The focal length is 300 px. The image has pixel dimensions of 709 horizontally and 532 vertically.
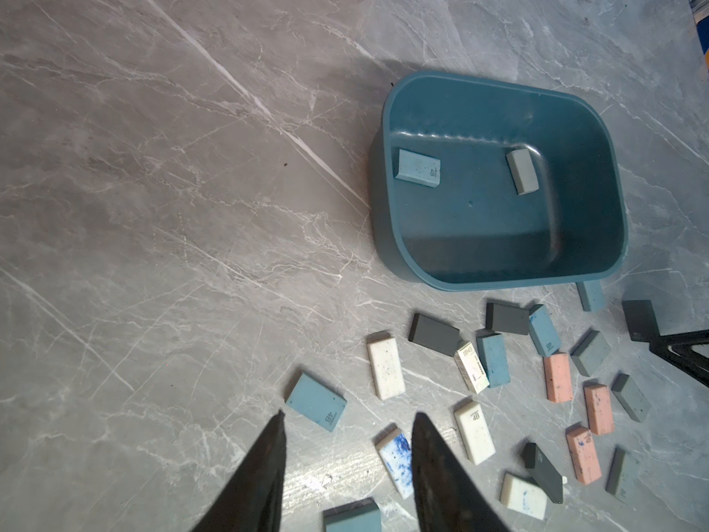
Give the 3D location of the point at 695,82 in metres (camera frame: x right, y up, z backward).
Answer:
(0.542, 0.273, -0.474)

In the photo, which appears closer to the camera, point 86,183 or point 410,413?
point 86,183

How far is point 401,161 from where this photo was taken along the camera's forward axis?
27.8 cm

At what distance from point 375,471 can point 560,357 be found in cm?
21.7

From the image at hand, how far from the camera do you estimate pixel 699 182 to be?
443mm

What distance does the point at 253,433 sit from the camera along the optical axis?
227 mm

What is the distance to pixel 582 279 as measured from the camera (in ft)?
0.84

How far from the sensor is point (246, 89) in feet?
0.84

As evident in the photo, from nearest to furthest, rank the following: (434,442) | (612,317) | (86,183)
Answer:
(434,442), (86,183), (612,317)

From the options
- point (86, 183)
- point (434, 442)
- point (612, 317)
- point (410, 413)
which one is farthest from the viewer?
point (612, 317)

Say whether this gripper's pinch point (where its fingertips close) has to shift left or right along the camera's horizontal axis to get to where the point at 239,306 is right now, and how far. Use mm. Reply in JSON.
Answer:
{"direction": "left", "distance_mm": 90}

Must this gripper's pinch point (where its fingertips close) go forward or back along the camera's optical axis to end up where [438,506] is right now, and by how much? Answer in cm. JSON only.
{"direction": "back", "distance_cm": 2.5}

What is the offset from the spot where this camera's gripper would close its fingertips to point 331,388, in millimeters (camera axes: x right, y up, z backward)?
(-18, -46, -153)

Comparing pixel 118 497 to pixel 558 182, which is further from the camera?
pixel 558 182

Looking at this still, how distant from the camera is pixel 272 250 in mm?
247

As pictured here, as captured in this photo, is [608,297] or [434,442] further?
[608,297]

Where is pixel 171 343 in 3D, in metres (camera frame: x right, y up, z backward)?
(-0.134, -0.053, -0.218)

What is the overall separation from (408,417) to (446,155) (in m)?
0.24

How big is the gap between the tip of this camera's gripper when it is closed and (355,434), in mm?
175

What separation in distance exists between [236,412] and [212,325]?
6.4 centimetres

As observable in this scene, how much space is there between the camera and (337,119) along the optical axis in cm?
27.8

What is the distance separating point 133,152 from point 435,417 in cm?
32.4

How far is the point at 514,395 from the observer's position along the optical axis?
30.2 centimetres

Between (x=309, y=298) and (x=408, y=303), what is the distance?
0.09m

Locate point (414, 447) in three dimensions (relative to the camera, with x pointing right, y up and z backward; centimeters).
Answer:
(1.8, -5.2, -9.2)

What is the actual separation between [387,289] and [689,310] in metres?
0.44

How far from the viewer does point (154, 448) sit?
20.7 cm
